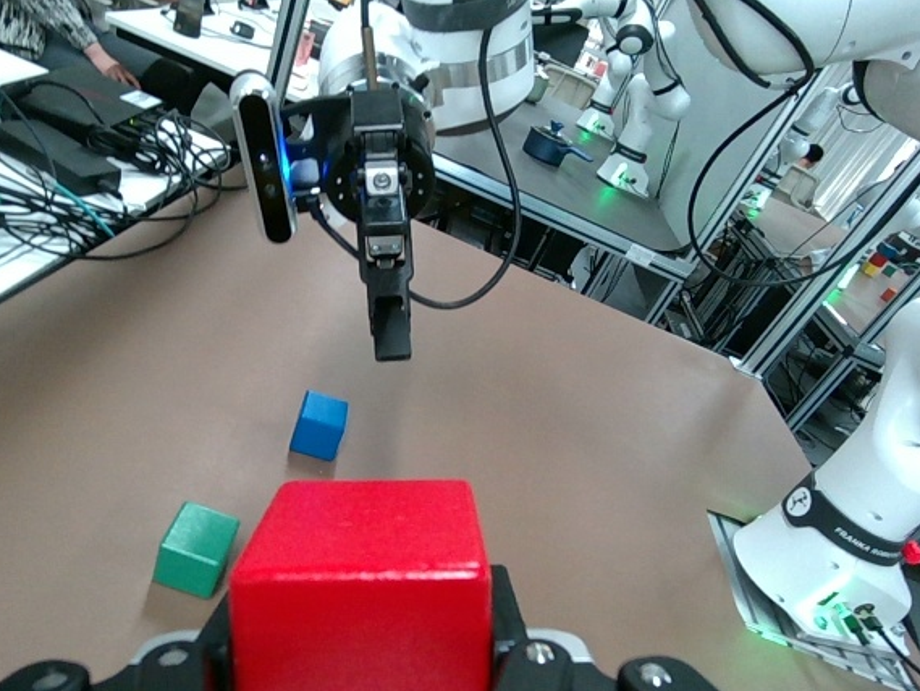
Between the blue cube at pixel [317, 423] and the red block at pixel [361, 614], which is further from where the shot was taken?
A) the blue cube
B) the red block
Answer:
A
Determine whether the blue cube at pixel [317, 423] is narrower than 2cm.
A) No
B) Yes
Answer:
A
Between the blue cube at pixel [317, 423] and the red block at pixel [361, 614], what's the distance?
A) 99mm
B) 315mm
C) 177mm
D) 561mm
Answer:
D
